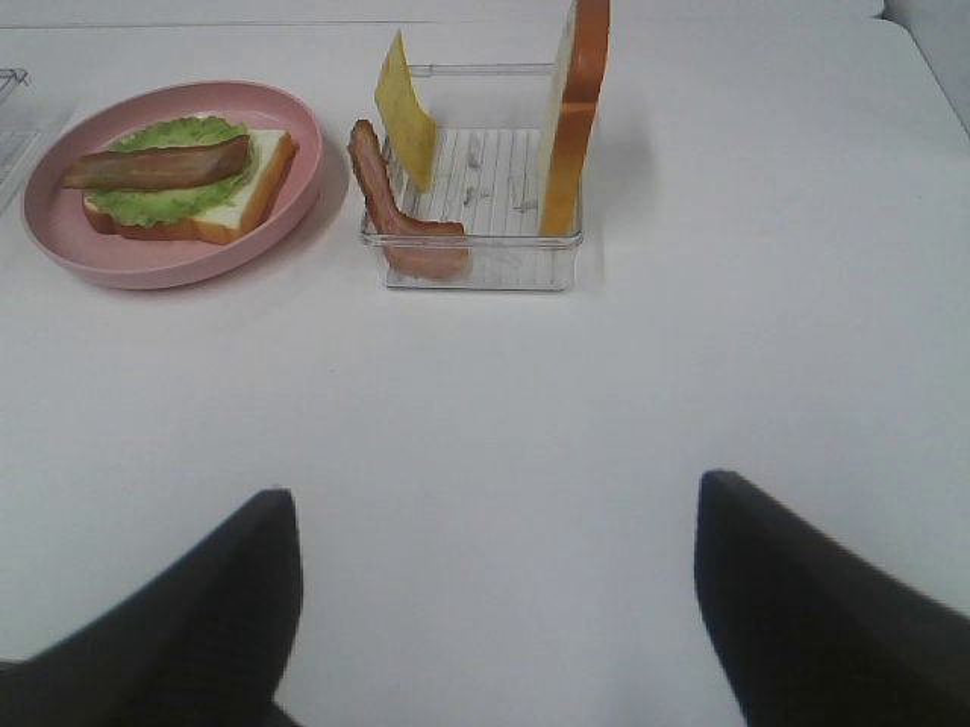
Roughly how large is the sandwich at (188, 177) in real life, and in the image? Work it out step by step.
True size ≈ 14.2 cm
Opposite edges: (67, 171), (281, 183)
Size in the image = √((281 - 67)² + (183 - 171)²) = 214 px
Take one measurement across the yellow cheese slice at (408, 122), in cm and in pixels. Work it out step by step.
True size ≈ 9.0 cm
Opposite edges: (384, 60), (431, 180)
Size in the image = √((431 - 384)² + (180 - 60)²) = 129 px
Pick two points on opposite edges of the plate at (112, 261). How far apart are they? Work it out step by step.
True size ≈ 19.8 cm
Opposite edges: (32, 233), (321, 137)
Size in the image = √((321 - 32)² + (233 - 137)²) = 305 px
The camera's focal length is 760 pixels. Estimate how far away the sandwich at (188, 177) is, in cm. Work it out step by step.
Depth = focal length × true size / size in the image = 760 × 14.2 / 214 = 50.4 cm
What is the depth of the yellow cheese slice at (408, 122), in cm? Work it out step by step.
Depth = focal length × true size / size in the image = 760 × 9.0 / 129 = 53.0 cm
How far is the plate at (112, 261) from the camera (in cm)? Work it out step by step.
Depth = focal length × true size / size in the image = 760 × 19.8 / 305 = 49.3 cm
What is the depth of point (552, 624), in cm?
34.1
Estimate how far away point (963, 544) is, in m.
0.355
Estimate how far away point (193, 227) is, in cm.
50.5
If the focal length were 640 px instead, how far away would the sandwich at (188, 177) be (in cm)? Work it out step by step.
Depth = focal length × true size / size in the image = 640 × 14.2 / 214 = 42.5 cm
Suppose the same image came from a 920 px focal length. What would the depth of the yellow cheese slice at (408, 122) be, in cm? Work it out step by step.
Depth = focal length × true size / size in the image = 920 × 9.0 / 129 = 64.2 cm
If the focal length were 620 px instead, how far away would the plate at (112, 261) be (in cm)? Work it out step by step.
Depth = focal length × true size / size in the image = 620 × 19.8 / 305 = 40.2 cm
